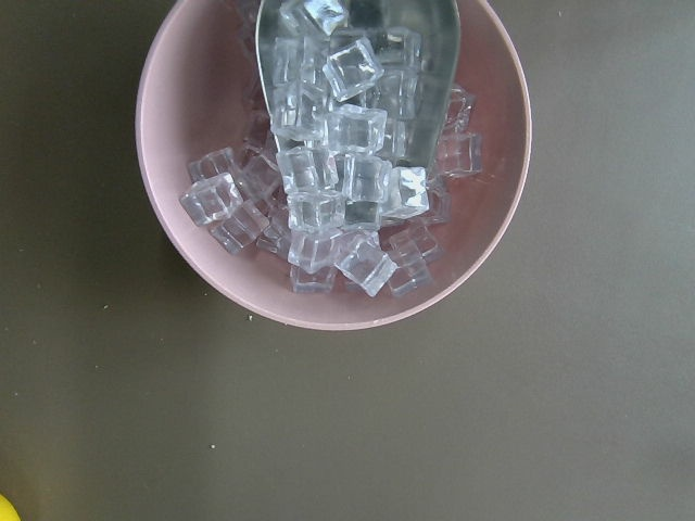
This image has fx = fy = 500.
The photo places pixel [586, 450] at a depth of 38.9 cm.
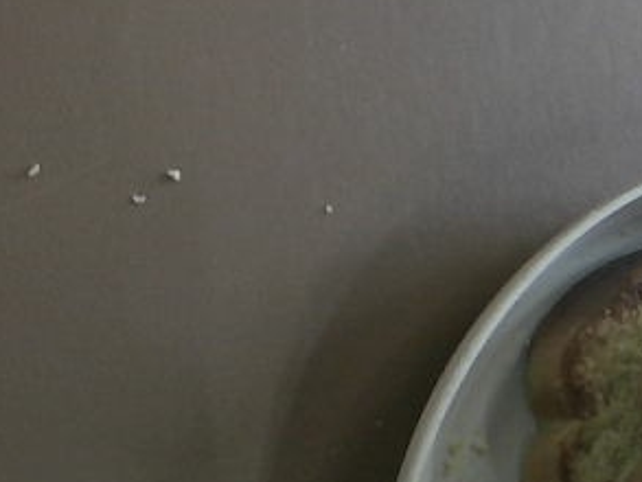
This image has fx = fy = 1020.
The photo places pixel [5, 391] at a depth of 19.8 cm.
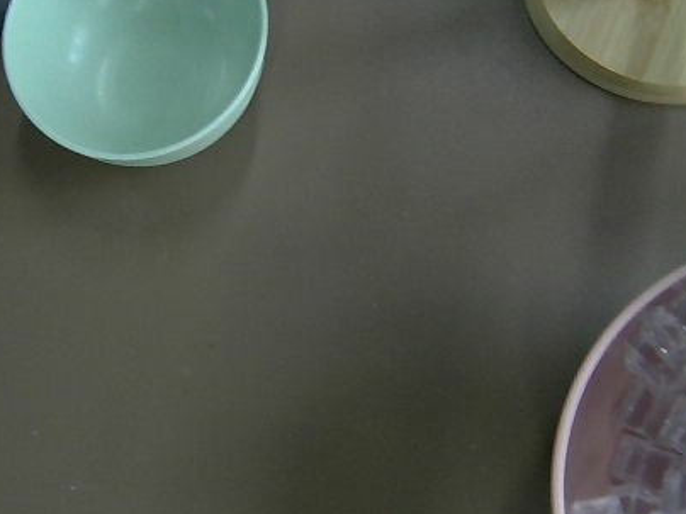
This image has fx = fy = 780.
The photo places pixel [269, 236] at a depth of 41.0 cm.
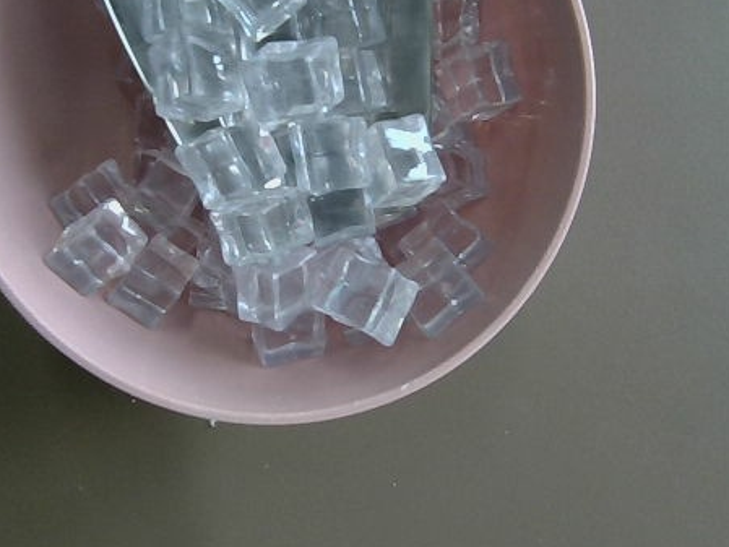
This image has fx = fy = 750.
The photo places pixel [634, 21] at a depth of 33.9 cm.
